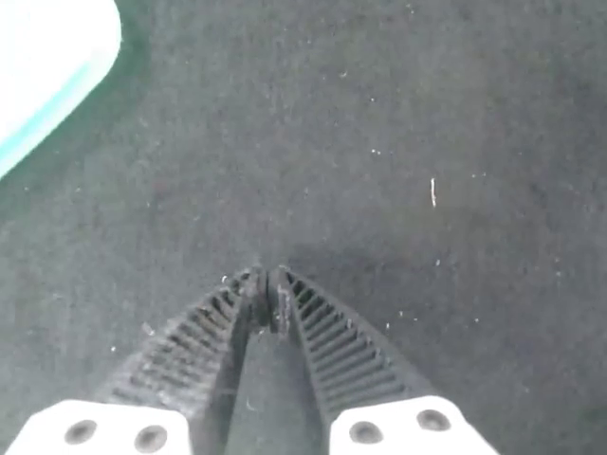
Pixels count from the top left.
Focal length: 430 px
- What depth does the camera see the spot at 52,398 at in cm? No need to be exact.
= 14
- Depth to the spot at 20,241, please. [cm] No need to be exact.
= 14
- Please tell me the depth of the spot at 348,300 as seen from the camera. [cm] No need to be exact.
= 14
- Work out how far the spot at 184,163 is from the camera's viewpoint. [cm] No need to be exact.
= 14
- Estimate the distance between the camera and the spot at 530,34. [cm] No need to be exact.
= 14
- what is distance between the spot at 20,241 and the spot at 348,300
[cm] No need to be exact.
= 11
